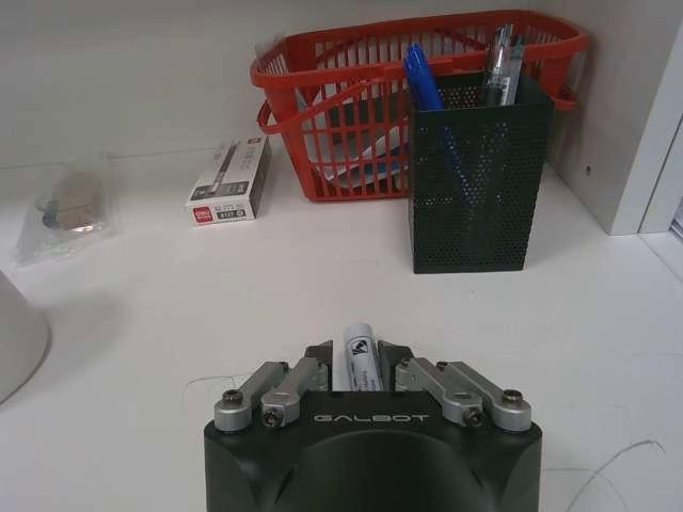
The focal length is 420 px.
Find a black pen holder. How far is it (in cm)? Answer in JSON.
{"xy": [477, 157], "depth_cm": 22.9}
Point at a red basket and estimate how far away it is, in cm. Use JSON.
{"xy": [333, 84], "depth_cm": 29.6}
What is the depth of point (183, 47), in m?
0.450
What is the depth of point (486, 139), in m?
0.223
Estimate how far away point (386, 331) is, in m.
0.245
